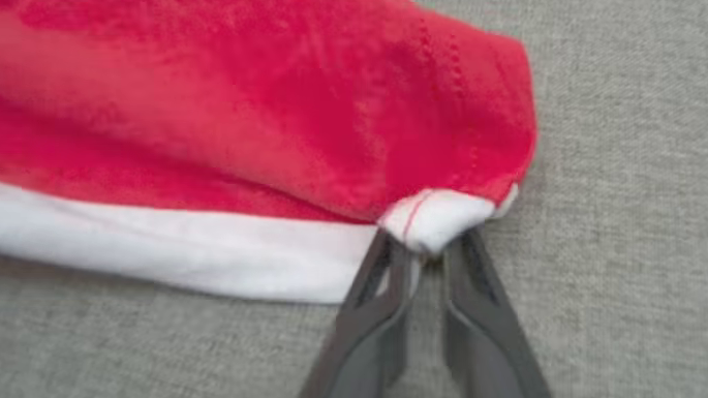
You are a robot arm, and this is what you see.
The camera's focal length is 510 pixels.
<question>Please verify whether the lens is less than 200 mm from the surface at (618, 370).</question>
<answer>yes</answer>
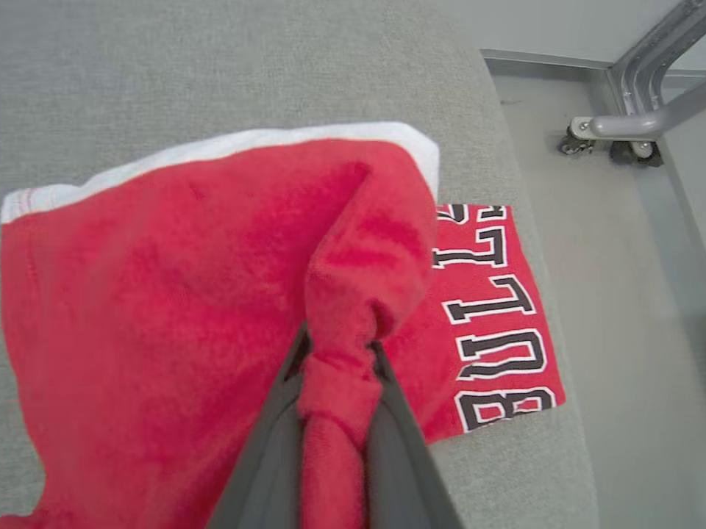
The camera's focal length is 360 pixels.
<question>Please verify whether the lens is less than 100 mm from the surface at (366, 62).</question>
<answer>no</answer>
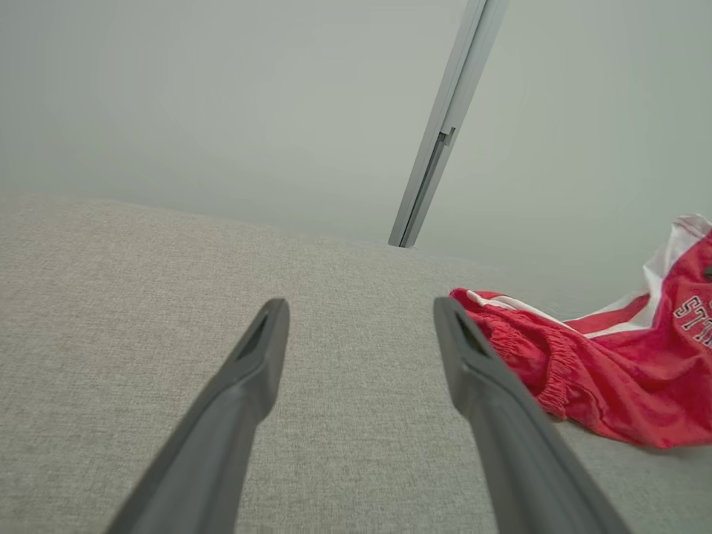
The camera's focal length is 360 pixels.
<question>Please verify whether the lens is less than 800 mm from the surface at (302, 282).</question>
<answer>yes</answer>
